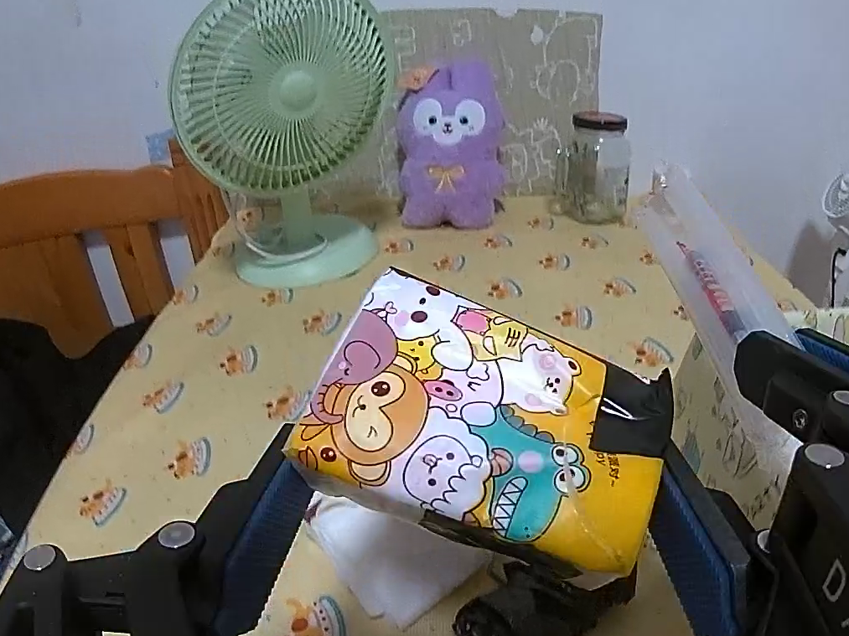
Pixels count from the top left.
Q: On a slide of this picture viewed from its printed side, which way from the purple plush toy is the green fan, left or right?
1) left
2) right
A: 1
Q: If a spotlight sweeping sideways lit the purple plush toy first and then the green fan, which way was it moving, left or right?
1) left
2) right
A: 1
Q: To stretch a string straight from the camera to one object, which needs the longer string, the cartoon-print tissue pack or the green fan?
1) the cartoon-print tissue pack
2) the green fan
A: 2
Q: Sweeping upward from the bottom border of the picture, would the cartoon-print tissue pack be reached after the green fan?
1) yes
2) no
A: 2
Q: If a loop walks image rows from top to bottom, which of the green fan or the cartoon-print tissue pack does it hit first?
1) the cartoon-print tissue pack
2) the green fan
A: 2
